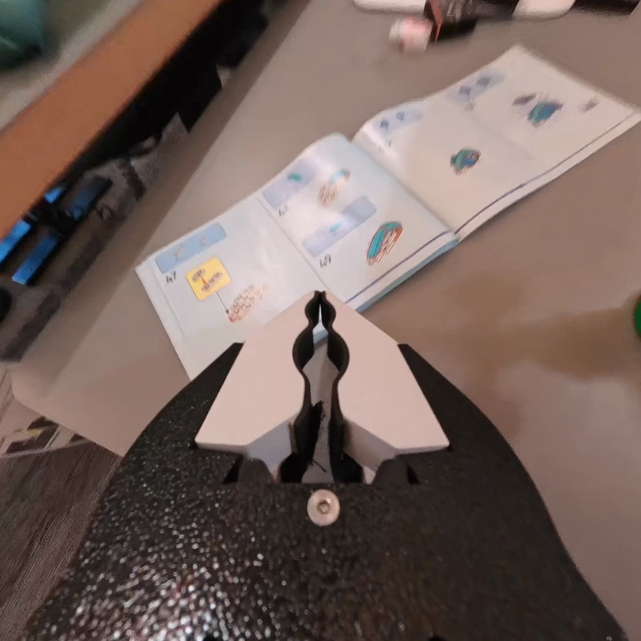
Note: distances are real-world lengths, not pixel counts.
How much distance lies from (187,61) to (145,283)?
0.788 feet

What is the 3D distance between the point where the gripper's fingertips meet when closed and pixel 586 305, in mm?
162

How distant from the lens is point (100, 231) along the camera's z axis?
3.635 ft

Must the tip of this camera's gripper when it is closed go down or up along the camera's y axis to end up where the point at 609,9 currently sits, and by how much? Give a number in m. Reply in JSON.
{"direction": "up", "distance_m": 0.286}

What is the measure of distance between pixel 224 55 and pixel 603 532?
496 mm

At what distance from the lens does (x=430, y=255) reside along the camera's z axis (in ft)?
0.56

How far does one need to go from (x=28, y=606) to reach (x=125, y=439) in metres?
1.05

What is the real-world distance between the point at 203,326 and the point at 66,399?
96 millimetres

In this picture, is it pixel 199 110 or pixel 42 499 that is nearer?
pixel 199 110

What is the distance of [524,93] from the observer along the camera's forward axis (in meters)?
0.23

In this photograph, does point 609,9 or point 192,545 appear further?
point 609,9

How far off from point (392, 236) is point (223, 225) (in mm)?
126

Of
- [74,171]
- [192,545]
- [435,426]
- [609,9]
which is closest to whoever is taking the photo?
[192,545]

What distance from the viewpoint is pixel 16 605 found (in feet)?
2.26

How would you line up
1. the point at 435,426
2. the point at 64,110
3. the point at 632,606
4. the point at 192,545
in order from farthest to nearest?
the point at 64,110 > the point at 632,606 > the point at 435,426 > the point at 192,545

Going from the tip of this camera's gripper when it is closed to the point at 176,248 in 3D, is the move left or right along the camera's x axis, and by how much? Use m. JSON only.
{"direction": "left", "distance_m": 0.109}

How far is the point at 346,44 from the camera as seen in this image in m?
0.28

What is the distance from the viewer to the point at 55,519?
0.75m

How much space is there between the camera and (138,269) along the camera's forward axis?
0.656ft

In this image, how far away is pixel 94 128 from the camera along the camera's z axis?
0.605 feet

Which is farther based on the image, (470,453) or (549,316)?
(549,316)

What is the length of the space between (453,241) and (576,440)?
0.418 ft

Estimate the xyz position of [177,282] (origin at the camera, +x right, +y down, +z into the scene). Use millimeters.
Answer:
(-103, -27, 193)

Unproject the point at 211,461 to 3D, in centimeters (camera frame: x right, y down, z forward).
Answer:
(-2.5, 3.2, 6.0)

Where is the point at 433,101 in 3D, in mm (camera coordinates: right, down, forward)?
(98, -190, 233)

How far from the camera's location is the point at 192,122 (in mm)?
281

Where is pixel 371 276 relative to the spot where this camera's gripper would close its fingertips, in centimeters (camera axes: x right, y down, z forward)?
(3.2, -1.3, 2.1)
